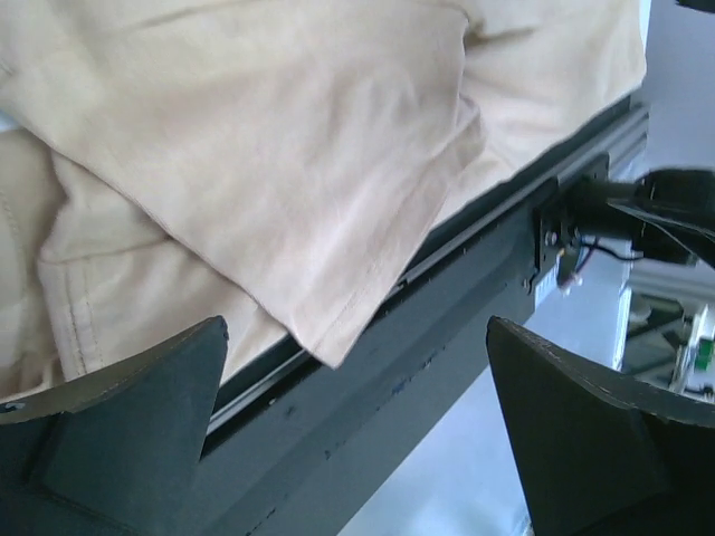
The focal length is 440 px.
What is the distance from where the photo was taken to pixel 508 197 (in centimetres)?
39.2

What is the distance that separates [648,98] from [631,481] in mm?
752

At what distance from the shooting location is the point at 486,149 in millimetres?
318

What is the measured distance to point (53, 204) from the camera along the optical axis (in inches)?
5.54

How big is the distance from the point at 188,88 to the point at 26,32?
49mm

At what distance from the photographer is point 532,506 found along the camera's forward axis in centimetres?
11.1

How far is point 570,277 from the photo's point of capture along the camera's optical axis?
1.716 feet

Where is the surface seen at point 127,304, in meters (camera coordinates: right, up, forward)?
(-0.082, -0.011, 0.158)

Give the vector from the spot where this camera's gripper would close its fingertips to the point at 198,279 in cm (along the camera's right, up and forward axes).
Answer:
(-6.1, 1.5, 2.7)

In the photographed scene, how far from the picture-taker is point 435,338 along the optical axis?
0.336 m

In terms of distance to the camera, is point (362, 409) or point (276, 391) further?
point (362, 409)

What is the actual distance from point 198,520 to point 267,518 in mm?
50

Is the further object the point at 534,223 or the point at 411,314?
the point at 534,223

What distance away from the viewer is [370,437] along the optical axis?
11.88 inches

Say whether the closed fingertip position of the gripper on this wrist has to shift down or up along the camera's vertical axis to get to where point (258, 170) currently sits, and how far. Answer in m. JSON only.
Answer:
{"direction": "up", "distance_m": 0.062}

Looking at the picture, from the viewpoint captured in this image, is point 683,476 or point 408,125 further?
point 408,125

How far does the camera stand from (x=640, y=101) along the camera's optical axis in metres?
0.645

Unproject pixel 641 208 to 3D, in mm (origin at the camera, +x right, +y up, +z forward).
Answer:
(268, 61, 403)

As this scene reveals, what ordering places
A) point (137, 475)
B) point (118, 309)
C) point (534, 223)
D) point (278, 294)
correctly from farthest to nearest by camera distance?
point (534, 223) → point (278, 294) → point (118, 309) → point (137, 475)

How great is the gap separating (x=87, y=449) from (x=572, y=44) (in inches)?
18.70

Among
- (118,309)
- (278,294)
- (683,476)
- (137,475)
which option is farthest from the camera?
(278,294)

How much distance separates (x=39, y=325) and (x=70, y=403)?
8.8 cm

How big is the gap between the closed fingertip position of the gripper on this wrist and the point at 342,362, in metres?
0.121

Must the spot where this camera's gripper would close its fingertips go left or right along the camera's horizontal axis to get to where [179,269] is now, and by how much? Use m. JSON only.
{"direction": "left", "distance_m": 0.067}

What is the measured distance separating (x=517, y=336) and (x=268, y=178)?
0.128 m

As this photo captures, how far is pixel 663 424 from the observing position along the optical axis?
6.2cm

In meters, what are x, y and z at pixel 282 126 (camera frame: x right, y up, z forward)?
(-0.033, 0.066, 0.196)
